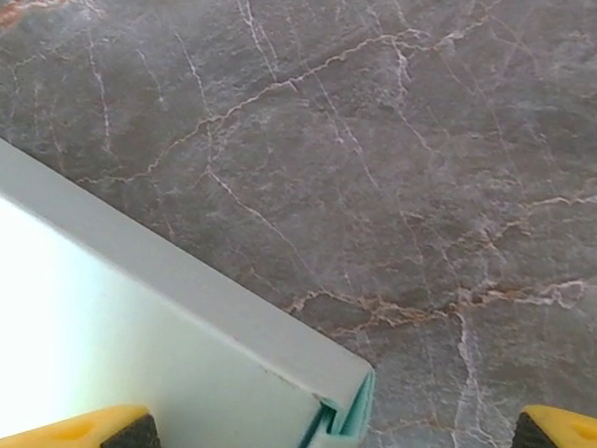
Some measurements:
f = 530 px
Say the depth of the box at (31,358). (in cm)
Its depth is about 10.1 centimeters.

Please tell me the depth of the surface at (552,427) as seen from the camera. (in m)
0.077 meters from the camera.

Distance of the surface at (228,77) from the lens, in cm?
About 13.5 centimeters.

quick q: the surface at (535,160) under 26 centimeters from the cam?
yes

